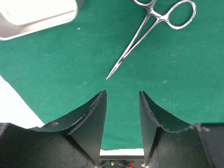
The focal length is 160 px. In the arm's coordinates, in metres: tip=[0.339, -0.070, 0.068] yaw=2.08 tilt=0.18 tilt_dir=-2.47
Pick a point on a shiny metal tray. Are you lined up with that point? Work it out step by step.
Shiny metal tray: at (36, 5)
Spot straight below the gripper: (126, 61)
Error right in the picture ≈ -0.083 m
Error up in the picture ≈ 0.064 m
Picture right, in the arm's axes = (cos(yaw), sin(yaw)) = (cos(2.08), sin(2.08)) = (-0.487, 0.873)
Picture up, in the arm's axes = (-sin(yaw), cos(yaw)) = (-0.873, -0.487)
Move = error right × picture right + error up × picture up = -0.083 × (-0.487, 0.873) + 0.064 × (-0.873, -0.487) = (-0.015, -0.104) m
New position = tip + move = (0.339, -0.070) + (-0.015, -0.104) = (0.324, -0.174) m
Distance to move = √((-0.015)² + (-0.104)²) = 0.105 m
Lined up (within 0.02 m)? 0.105 ≥ 0.02, so no
